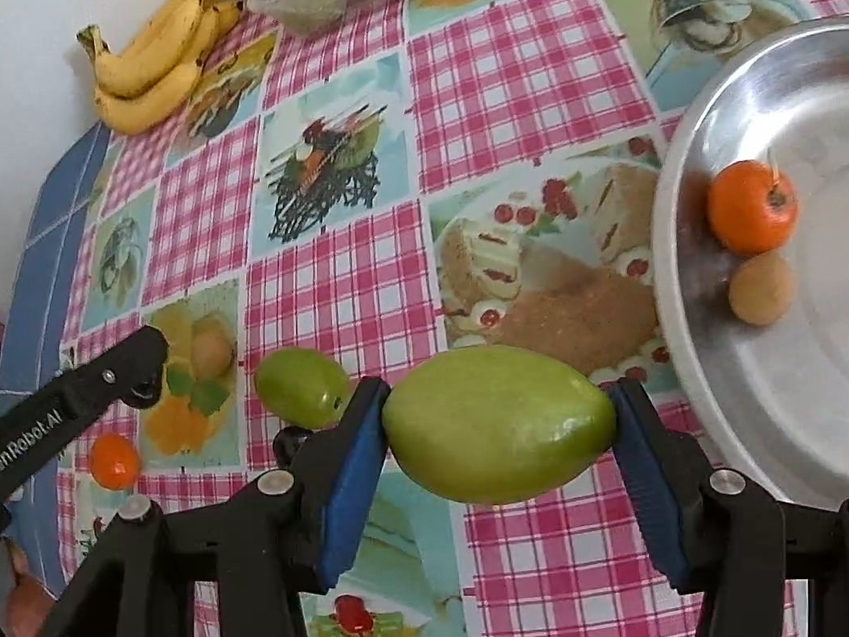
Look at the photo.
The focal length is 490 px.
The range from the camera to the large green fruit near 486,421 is 0.098 m.
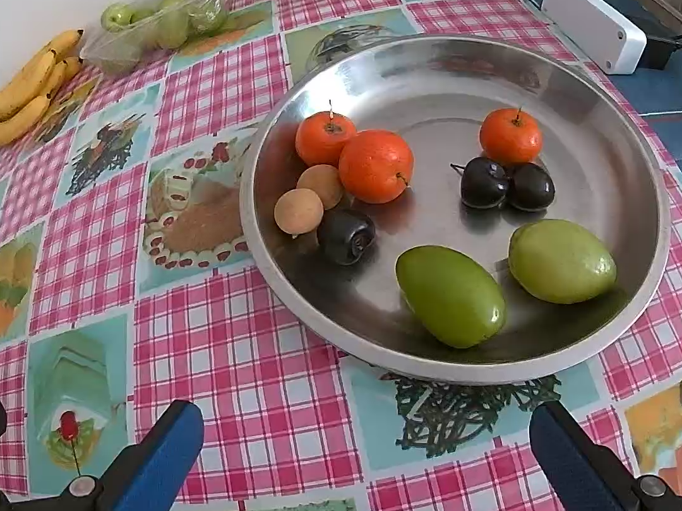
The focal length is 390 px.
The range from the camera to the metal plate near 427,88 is 0.241 m.
